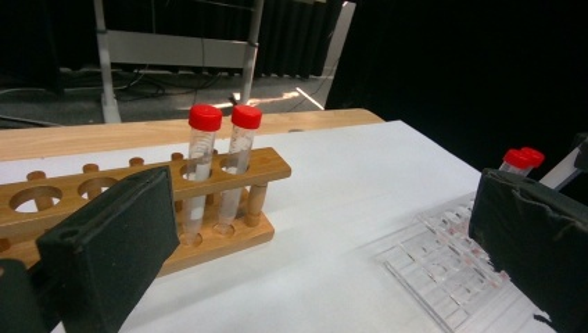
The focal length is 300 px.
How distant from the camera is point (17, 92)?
1453mm

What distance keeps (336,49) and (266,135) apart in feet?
8.05

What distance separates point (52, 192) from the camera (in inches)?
6.88

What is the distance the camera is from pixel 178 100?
175.7cm

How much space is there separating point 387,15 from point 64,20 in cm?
163.4

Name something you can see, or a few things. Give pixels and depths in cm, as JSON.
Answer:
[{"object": "rack", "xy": [210, 185], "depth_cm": 20.9}]

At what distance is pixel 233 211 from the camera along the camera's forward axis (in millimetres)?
254

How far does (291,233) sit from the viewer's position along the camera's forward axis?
30.6cm

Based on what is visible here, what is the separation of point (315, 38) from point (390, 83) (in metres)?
1.15

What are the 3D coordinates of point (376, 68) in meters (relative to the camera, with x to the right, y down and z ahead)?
(0.414, -0.484, 1.485)

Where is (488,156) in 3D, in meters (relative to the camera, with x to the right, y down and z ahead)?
(0.725, -0.038, 1.104)

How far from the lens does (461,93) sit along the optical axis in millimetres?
1162

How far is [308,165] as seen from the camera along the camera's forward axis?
41.6 centimetres

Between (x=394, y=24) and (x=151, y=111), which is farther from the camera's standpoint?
(x=151, y=111)

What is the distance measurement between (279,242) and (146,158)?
18.5 cm

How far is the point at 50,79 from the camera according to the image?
4.226 feet

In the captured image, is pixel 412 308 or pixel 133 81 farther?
pixel 133 81

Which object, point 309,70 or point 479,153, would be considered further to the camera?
point 309,70
